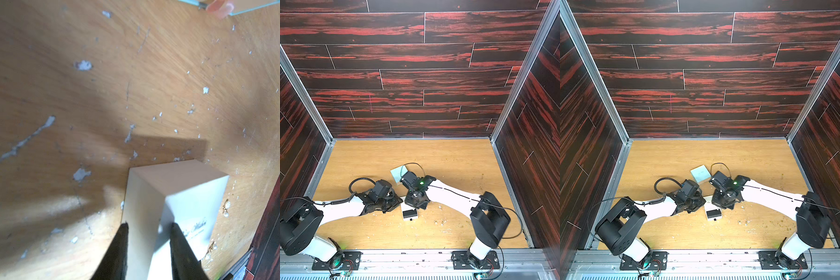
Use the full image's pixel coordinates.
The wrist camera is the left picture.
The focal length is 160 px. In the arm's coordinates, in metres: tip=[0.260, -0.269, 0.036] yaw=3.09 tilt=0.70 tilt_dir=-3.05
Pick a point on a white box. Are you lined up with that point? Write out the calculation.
White box: at (171, 189)
Where the gripper would land, going straight down: (143, 229)
Error right in the picture: about 0.014 m
Error up in the picture: about 0.025 m
Picture right, in the arm's axes = (cos(yaw), sin(yaw)) = (cos(3.09), sin(3.09)) = (-0.999, 0.052)
Picture up, in the arm's axes = (-sin(yaw), cos(yaw)) = (-0.052, -0.999)
Move = error right * picture right + error up * picture up = 0.014 * (-0.999, 0.052) + 0.025 * (-0.052, -0.999) = (-0.015, -0.024) m
New position = tip + move = (0.260, -0.269) + (-0.015, -0.024) = (0.245, -0.293) m
Distance to move = sqrt((-0.015)^2 + (-0.024)^2) = 0.028 m
Lined up (within 0.02 m)? 0.028 >= 0.02, so no
